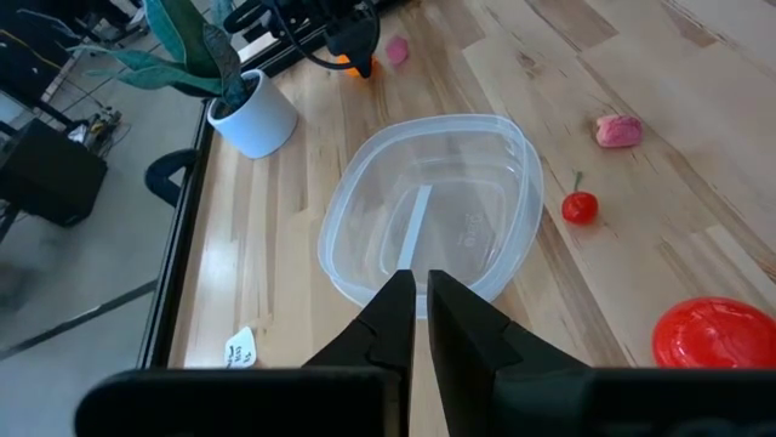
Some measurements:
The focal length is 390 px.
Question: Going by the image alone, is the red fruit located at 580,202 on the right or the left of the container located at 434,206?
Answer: right

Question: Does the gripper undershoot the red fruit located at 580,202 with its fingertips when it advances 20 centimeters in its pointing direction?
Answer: nope

